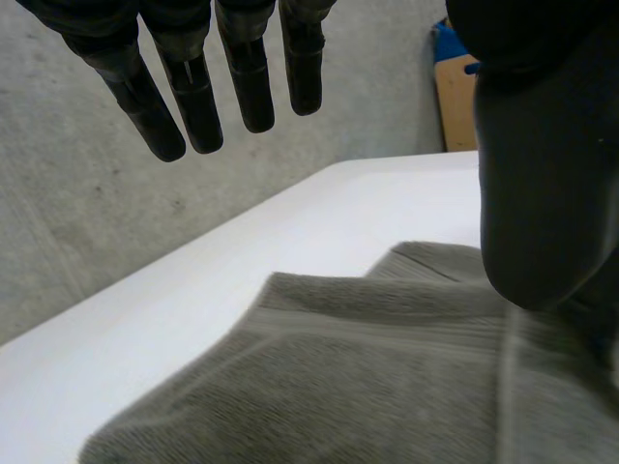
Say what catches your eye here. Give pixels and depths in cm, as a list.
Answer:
- cardboard box (456, 97): 122.1 cm
- towel (338, 388): 26.5 cm

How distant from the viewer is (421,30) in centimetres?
120.4

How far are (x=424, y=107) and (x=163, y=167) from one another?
0.909 metres

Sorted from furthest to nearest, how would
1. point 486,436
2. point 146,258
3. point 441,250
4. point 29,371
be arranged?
point 146,258 > point 29,371 > point 441,250 > point 486,436

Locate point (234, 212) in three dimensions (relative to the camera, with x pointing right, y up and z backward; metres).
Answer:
(-0.157, 0.048, -0.788)

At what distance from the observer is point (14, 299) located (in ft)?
1.786

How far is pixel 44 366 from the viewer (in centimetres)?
43.9

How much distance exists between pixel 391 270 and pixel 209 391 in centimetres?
19.4

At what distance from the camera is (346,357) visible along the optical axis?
0.290 metres

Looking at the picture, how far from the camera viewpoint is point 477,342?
0.270 metres

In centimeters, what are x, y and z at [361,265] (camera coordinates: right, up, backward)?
(5.8, -3.4, -43.3)

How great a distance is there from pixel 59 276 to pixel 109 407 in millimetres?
337

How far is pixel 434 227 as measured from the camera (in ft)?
1.520

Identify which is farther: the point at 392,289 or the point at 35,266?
the point at 35,266

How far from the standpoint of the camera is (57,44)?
556mm

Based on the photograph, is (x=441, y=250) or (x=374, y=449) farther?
(x=441, y=250)

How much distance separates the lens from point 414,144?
4.031ft

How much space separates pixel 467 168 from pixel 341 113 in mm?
450
